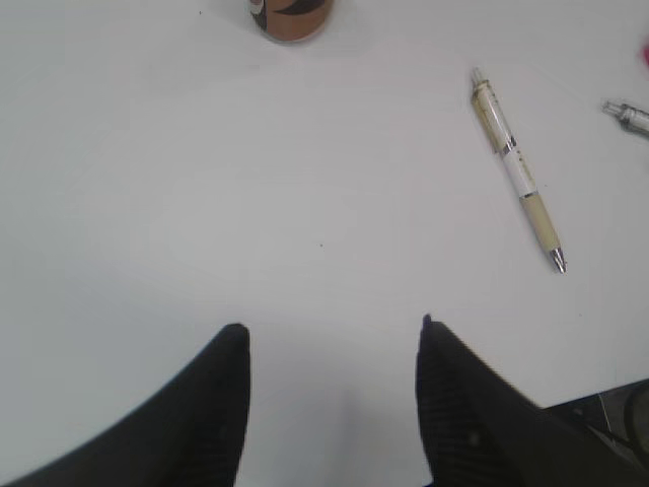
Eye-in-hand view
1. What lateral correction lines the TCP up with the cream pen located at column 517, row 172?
right: 12.4 cm
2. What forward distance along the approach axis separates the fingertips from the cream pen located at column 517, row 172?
22.2 cm
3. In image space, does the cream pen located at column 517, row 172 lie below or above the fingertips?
above
